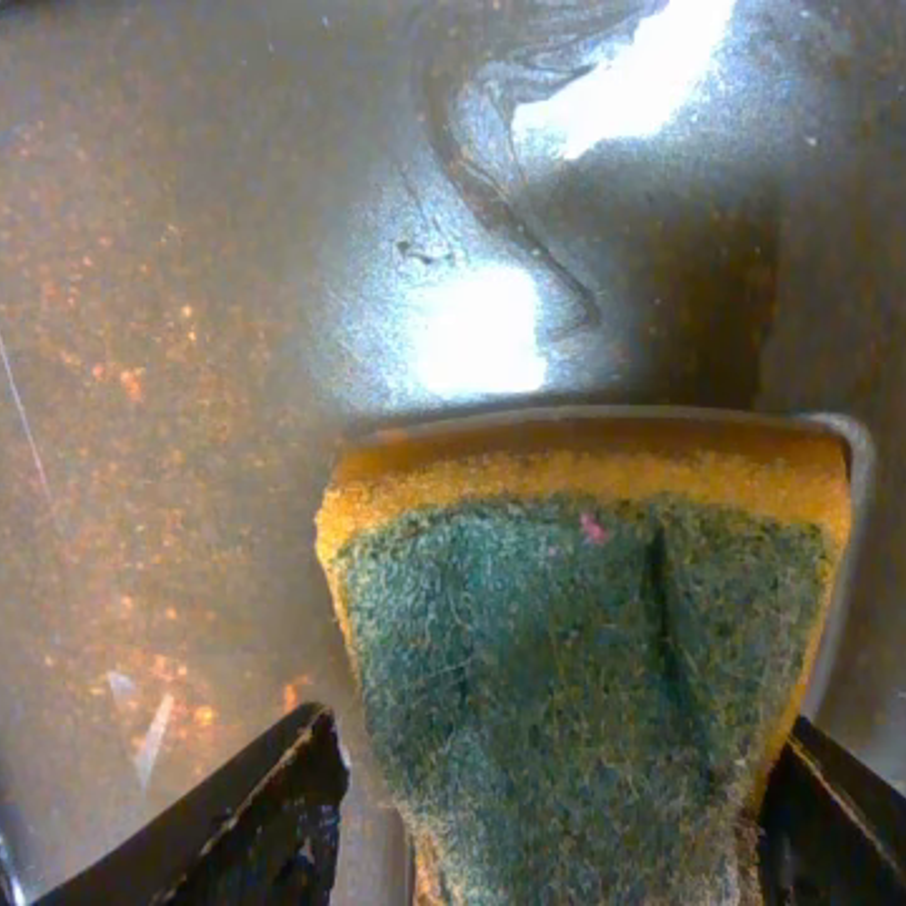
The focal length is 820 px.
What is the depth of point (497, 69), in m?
0.09
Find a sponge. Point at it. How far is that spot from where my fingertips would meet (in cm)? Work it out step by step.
Where the fingertips would meet: pixel (539, 749), depth ~ 9.5 cm
Sponge: pixel (580, 562), depth ~ 7.3 cm
Forward = object depth - fingertip depth = 7.3 - 9.5 = -2.2 cm
Right of the fingertips ~ 0.4 cm
Down from the fingertips ~ -2.5 cm
Distance = sqrt(forward**2 + right**2 + down**2) = sqrt((-2.2)**2 + 0.4**2 + (-2.5)**2) = 3.4 cm
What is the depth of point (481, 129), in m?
0.09
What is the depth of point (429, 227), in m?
0.09
